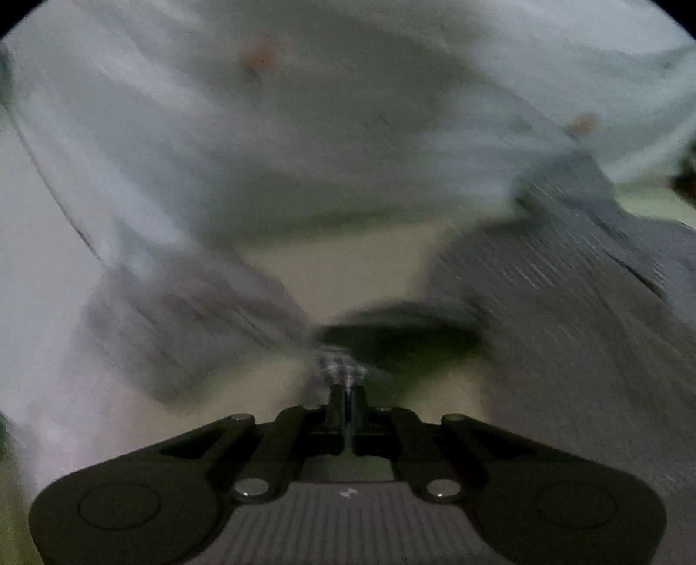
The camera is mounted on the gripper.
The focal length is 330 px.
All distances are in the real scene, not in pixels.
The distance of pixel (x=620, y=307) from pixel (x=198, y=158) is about 0.600 metres.
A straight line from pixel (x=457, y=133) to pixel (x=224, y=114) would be 0.329 metres long.
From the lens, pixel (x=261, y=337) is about 0.349 metres away.
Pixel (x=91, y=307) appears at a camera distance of 0.407 metres.
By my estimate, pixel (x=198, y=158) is 0.423 metres from the camera.
